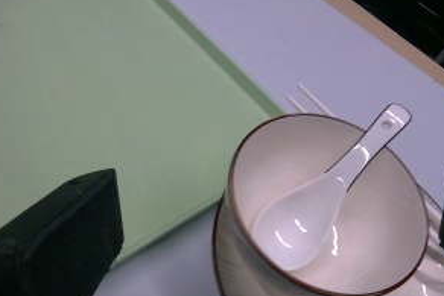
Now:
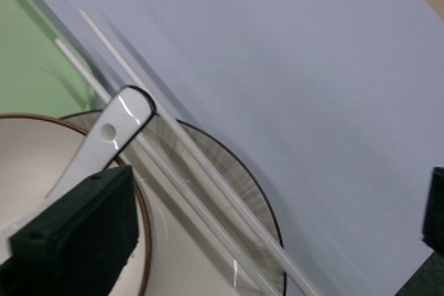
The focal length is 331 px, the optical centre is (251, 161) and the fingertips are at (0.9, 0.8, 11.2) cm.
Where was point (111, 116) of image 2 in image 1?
[387, 117]
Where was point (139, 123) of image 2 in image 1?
[404, 122]
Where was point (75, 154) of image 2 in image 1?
[358, 140]
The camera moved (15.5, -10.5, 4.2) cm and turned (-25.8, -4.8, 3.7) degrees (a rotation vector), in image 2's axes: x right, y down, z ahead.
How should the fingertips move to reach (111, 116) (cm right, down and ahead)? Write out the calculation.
In image 1: (387, 117)
Lens distortion: small
Corrected for the turn = (387, 117) rotated by (25.8, 4.8, -3.7) degrees = (443, -77)
Shift in x = 443 - 111 = 332 px
Pixels from centre = 443 - 251 = 192 px
Depth = (focal length * move right - pixels from centre * move ahead) / shift = (331 * 15.5 - 192 * 4.2) / 332 = (5130.5 - 806.4) / 332 = 4324.1 / 332 = 13.0 cm
Right of the camera = (x - centre x) * depth / focal length = (111 - 251) * 13.0 / 331 = -5.5 cm
Down from the camera = (y - centre y) * depth / focal length = (116 - 161) * 13.0 / 331 = -1.8 cm
From the fingertips = (right, down, depth) - fingertips = (-5.5, -1.8, 13.0) - (0.9, 0.8, 11.2) = (-6.4, -2.6, 1.8) cm
Would closing now pinch that exact spot? no
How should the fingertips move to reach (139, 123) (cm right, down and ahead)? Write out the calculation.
In image 1: (404, 122)
Lens distortion: small
Corrected for the turn = (404, 122) rotated by (25.8, 4.8, -3.7) degrees = (464, -71)
Shift in x = 464 - 139 = 325 px
Pixels from centre = 464 - 251 = 213 px
Depth = (focal length * move right - pixels from centre * move ahead) / shift = (331 * 15.5 - 213 * 4.2) / 325 = (5130.5 - 894.6) / 325 = 4235.9 / 325 = 13.0 cm
Right of the camera = (x - centre x) * depth / focal length = (139 - 251) * 13.0 / 331 = -4.4 cm
Down from the camera = (y - centre y) * depth / focal length = (123 - 161) * 13.0 / 331 = -1.5 cm
From the fingertips = (right, down, depth) - fingertips = (-4.4, -1.5, 13.0) - (0.9, 0.8, 11.2) = (-5.3, -2.3, 1.8) cm
Would closing now pinch that exact spot? no
